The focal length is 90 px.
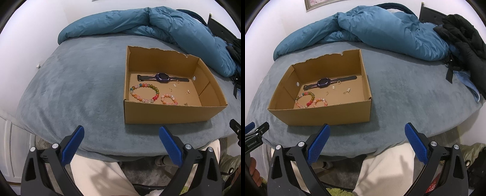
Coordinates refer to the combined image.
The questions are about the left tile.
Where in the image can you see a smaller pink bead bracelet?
(168,99)

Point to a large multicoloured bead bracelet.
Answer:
[144, 93]

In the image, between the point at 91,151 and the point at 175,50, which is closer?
the point at 91,151

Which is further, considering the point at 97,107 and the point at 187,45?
the point at 187,45

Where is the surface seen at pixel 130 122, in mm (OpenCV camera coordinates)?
(26, 56, 237)

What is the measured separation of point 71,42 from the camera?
0.59 meters

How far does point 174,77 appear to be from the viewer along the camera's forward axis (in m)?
0.33

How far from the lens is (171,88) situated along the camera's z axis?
1.013 ft

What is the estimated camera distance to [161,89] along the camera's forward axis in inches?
12.19

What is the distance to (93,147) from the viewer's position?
0.22 metres

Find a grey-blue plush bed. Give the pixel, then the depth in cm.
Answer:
[84,93], 30.5 cm

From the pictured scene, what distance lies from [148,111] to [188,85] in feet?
0.92

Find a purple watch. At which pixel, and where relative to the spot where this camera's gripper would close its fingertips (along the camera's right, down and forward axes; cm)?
(162,77), offset (16.3, -12.7, 19.1)

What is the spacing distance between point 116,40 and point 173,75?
44.1 centimetres

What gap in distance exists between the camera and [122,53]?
435mm

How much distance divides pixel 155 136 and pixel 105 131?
132 millimetres

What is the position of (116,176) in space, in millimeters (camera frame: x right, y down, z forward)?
(-14, 237, 223)

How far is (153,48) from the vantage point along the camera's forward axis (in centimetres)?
26.5

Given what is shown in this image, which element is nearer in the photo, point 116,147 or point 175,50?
point 116,147

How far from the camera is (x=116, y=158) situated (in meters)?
0.24

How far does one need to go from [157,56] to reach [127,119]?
0.25 meters

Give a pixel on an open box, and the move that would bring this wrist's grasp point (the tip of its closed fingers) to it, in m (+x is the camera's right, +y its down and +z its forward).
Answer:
(170, 112), offset (0.106, -0.011, 0.045)
